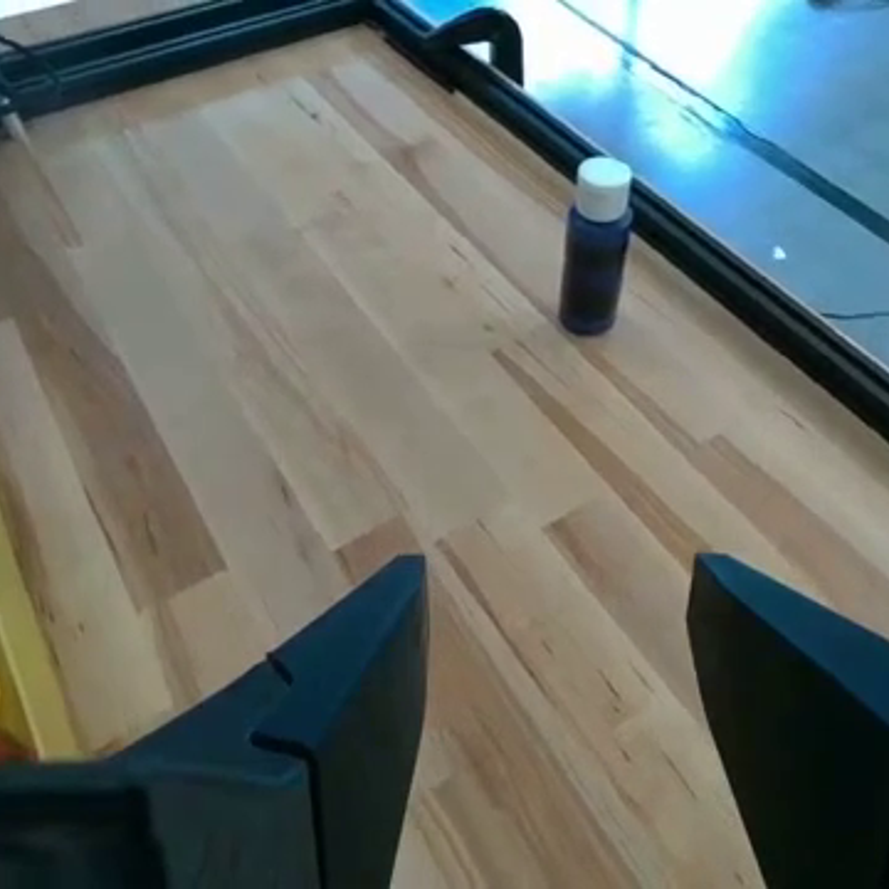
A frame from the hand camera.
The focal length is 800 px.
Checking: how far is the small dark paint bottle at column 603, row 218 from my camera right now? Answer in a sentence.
The small dark paint bottle at column 603, row 218 is at a depth of 40.7 cm.
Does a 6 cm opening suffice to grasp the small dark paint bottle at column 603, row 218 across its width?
yes
